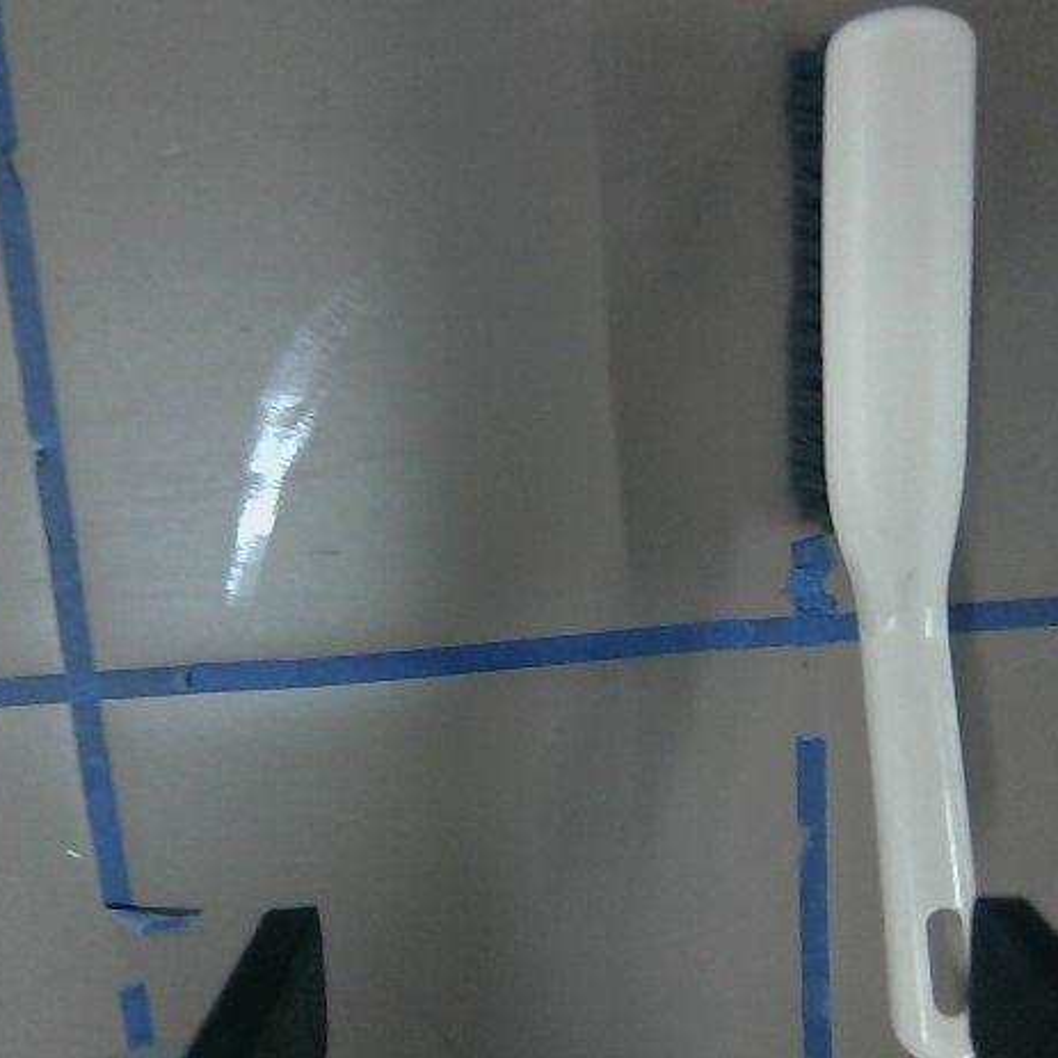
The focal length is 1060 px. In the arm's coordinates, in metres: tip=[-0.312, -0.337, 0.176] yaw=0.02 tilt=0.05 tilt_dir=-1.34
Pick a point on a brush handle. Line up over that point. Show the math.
Brush handle: at (903, 62)
Spot straight below the gripper: (592, 631)
Offset right in the picture ≈ 0.077 m
Offset up in the picture ≈ 0.158 m
Picture right, in the arm's axes = (cos(yaw), sin(yaw)) = (cos(0.02), sin(0.02)) = (1.000, 0.020)
Picture up, in the arm's axes = (-sin(yaw), cos(yaw)) = (-0.020, 1.000)
Move = offset right · picture right + offset up · picture up = 0.077 · (1.000, 0.020) + 0.158 · (-0.020, 1.000) = (0.074, 0.160) m
New position = tip + move = (-0.312, -0.337) + (0.074, 0.160) = (-0.238, -0.177) m
Distance to move = √(0.074² + 0.160²) = 0.176 m
Lined up before moving (within 0.02 m)? 0.176 ≥ 0.02, so no
